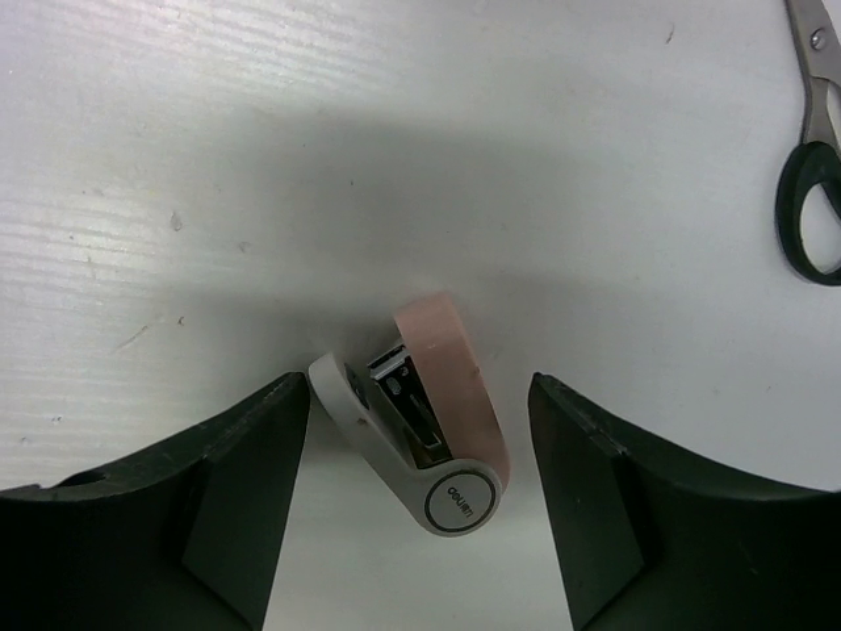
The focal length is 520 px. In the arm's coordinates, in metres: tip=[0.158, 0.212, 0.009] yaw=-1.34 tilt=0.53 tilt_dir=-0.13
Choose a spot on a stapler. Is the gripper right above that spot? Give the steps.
Stapler: pixel (427, 441)
Going straight down, the gripper lands at: (416, 385)
Error right in the picture ≈ 0.001 m
Error up in the picture ≈ -0.008 m
Picture right, in the arm's axes = (cos(yaw), sin(yaw)) = (cos(-1.34), sin(-1.34)) = (0.229, -0.973)
Picture up, in the arm's axes = (-sin(yaw), cos(yaw)) = (0.973, 0.229)
Move = error right × picture right + error up × picture up = 0.001 × (0.229, -0.973) + (-0.008) × (0.973, 0.229) = (-0.008, -0.003) m
Goal = tip + move = (0.158, 0.212) + (-0.008, -0.003) = (0.150, 0.209) m
Distance to move = √((-0.008)² + (-0.003)²) = 0.009 m
Lined up (within 0.02 m)? 0.009 < 0.02, so yes
